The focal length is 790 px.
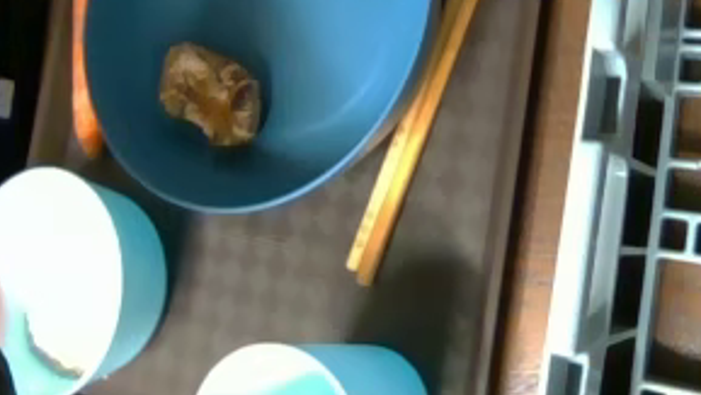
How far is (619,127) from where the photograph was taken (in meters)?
0.251

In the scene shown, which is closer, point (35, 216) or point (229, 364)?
point (229, 364)

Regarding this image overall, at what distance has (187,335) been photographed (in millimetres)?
434

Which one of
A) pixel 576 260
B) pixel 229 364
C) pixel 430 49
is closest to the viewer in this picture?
pixel 576 260

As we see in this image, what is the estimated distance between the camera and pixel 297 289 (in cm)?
40.1

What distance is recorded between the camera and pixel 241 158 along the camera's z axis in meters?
0.413

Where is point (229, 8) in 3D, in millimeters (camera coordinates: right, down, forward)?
(-65, -104, 431)

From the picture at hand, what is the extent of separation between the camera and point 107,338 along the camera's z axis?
40.3 cm

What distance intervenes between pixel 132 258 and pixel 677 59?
0.901 feet

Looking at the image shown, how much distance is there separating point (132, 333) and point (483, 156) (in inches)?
7.94

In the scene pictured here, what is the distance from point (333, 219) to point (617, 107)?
17.6cm

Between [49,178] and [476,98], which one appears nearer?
[476,98]

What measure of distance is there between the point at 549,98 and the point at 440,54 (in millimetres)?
57

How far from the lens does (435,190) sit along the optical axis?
365mm

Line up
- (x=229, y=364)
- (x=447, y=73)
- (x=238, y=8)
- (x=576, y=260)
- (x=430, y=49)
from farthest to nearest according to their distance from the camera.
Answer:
(x=238, y=8)
(x=447, y=73)
(x=430, y=49)
(x=229, y=364)
(x=576, y=260)

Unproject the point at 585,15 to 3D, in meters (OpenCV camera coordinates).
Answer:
(0.105, -0.080, 0.335)

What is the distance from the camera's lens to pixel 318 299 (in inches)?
15.50

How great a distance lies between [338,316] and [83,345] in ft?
0.501

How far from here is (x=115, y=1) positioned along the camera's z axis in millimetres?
425

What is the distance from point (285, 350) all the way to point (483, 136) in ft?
0.424

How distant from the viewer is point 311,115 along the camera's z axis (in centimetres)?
40.2

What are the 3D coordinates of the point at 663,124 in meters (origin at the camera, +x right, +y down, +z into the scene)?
(0.125, -0.029, 0.302)

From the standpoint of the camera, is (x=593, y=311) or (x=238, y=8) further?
(x=238, y=8)
